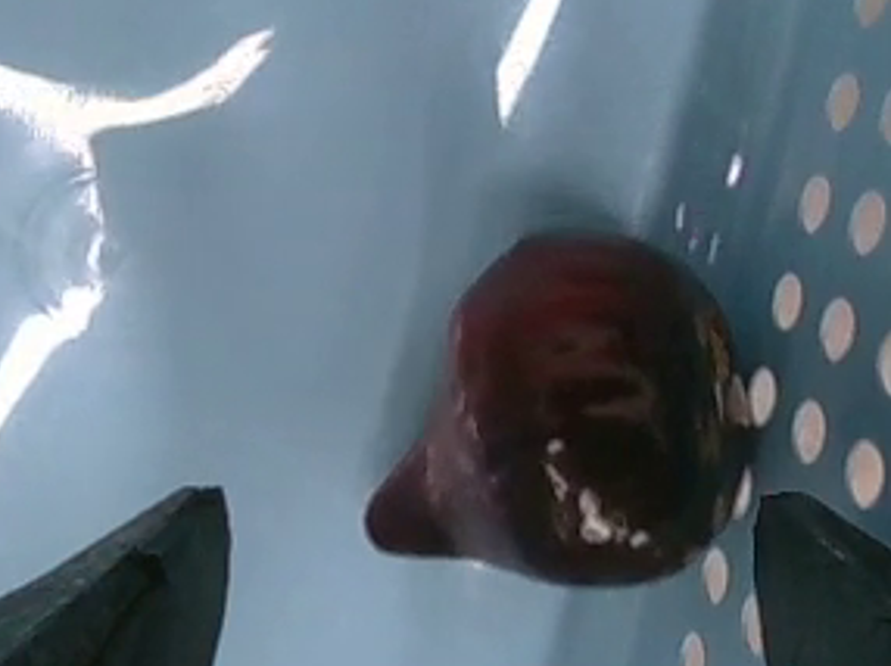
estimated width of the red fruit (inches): 1.8
